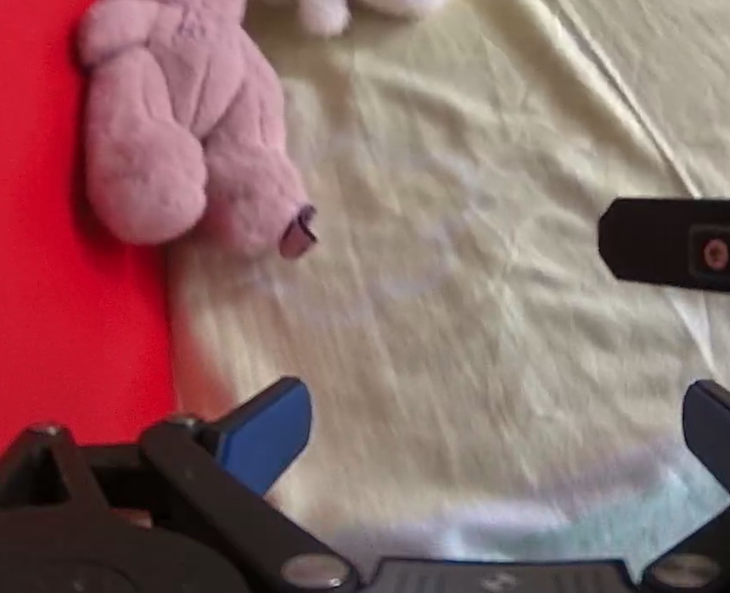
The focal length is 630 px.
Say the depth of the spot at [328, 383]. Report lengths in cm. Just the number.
22.5
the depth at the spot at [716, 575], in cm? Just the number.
5.6
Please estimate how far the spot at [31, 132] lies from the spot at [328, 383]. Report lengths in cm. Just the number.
13.3
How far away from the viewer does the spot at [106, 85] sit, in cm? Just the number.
20.4
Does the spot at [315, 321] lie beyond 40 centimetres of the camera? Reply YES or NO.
NO
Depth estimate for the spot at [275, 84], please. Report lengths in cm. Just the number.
26.4
